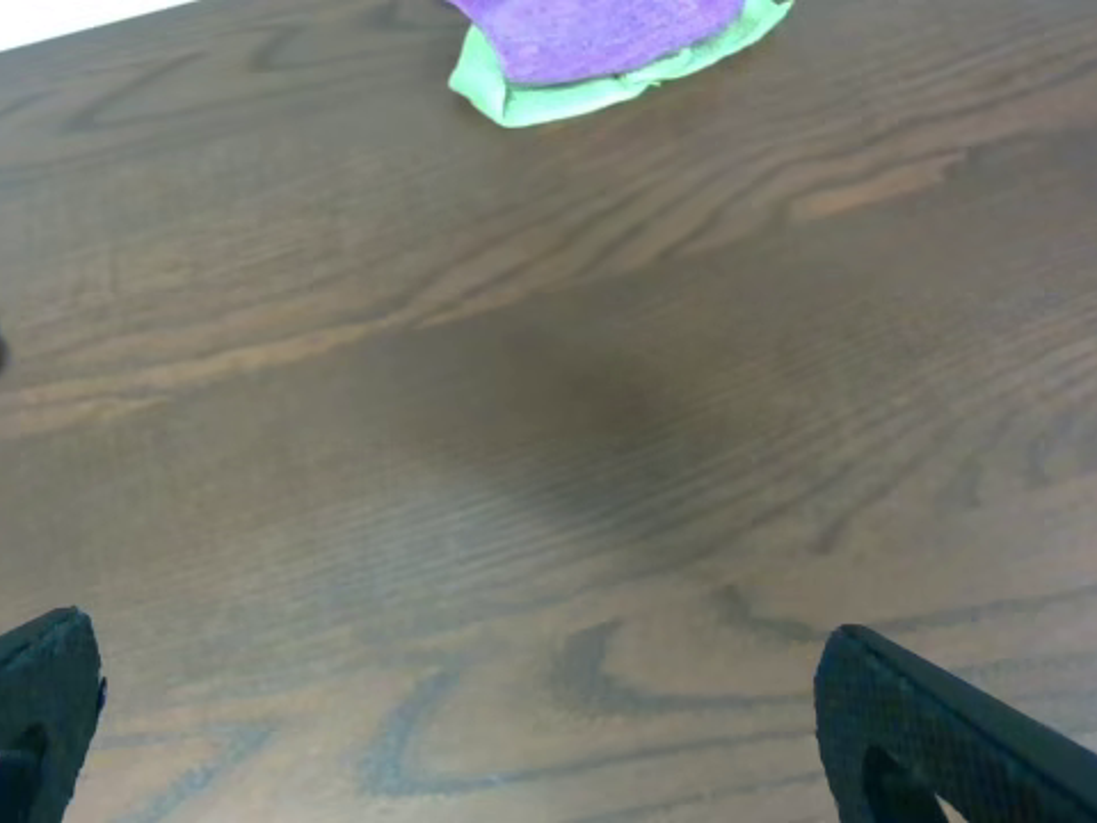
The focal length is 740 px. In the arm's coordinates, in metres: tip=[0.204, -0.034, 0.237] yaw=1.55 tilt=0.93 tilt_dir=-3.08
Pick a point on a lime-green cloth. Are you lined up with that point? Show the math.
Lime-green cloth: pixel (517, 104)
Going straight down, the gripper lands at: (519, 768)
Gap right in the image ≈ 0.014 m
Gap up in the image ≈ 0.383 m
Image right, in the arm's axes = (cos(yaw), sin(yaw)) = (cos(1.55), sin(1.55)) = (0.021, 1.000)
Image up, in the arm's axes = (-sin(yaw), cos(yaw)) = (-1.000, 0.021)
Move = gap right * image right + gap up * image up = 0.014 * (0.021, 1.000) + 0.383 * (-1.000, 0.021) = (-0.383, 0.022) m
Target = tip + move = (0.204, -0.034) + (-0.383, 0.022) = (-0.179, -0.012) m
Distance to move = sqrt((-0.383)^2 + 0.022^2) = 0.384 m
Lined up (within 0.02 m)? 0.384 >= 0.02, so no
